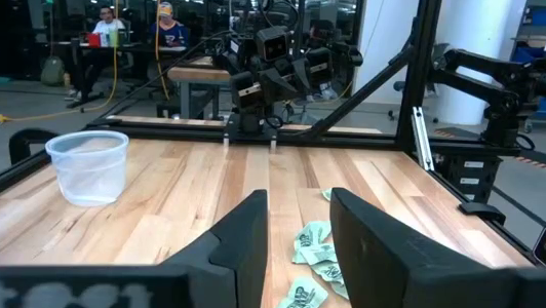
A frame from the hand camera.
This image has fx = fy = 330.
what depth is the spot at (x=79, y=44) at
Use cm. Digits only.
354.7
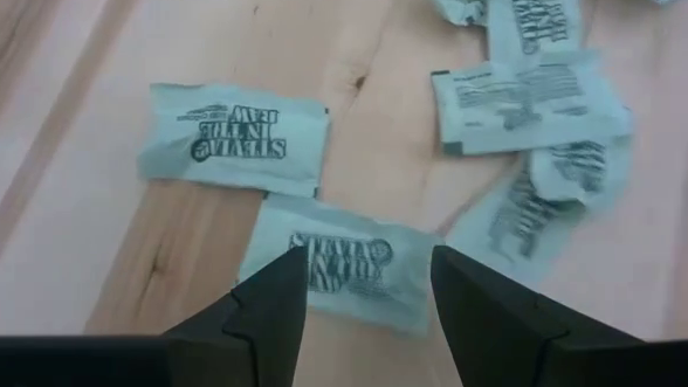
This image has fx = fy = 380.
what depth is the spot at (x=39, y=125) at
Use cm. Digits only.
12.4
